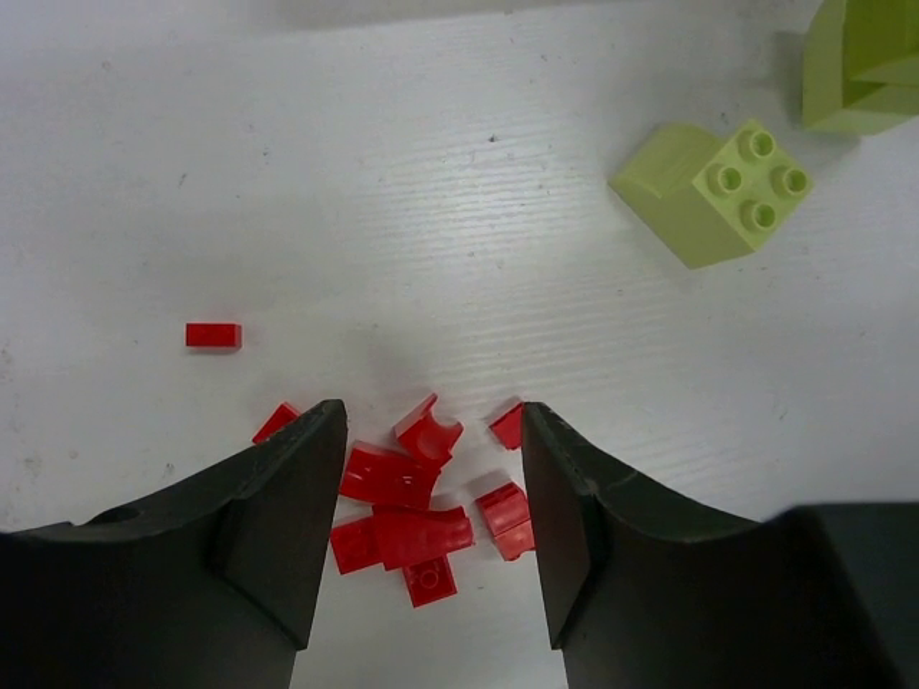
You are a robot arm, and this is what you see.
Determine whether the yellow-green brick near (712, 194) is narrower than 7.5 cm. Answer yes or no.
yes

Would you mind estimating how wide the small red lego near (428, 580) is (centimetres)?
My estimate is 1.5 cm.

